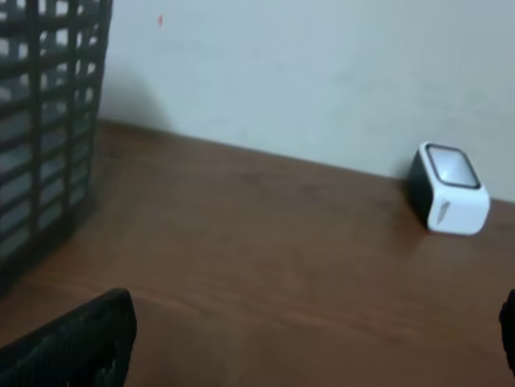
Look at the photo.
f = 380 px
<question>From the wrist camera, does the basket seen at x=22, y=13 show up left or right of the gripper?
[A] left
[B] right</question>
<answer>[A] left</answer>
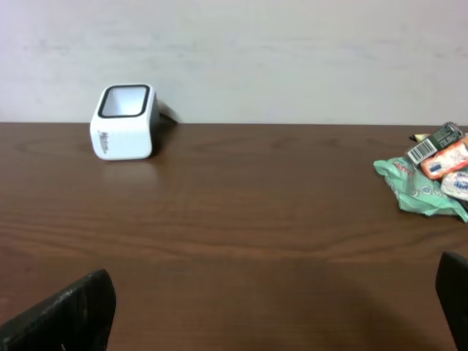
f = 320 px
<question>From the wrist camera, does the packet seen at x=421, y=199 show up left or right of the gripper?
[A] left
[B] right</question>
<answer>[B] right</answer>
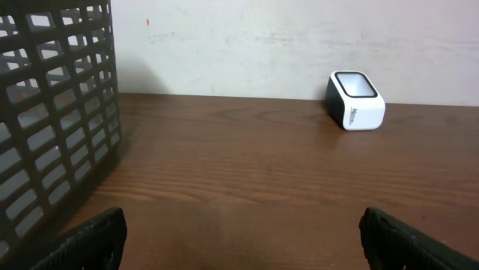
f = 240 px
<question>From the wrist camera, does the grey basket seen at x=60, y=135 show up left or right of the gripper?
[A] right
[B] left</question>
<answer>[B] left</answer>
